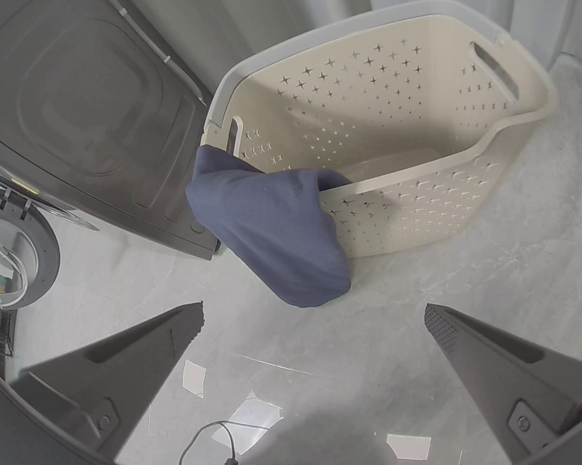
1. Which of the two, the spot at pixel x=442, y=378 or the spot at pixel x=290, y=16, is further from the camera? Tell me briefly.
Looks like the spot at pixel x=290, y=16.
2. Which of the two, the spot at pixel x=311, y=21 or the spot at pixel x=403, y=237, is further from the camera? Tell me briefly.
Looks like the spot at pixel x=311, y=21.
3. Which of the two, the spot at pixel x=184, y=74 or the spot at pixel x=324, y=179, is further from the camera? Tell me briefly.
Looks like the spot at pixel x=184, y=74.
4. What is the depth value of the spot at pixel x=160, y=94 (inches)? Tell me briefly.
17.6 in or so.
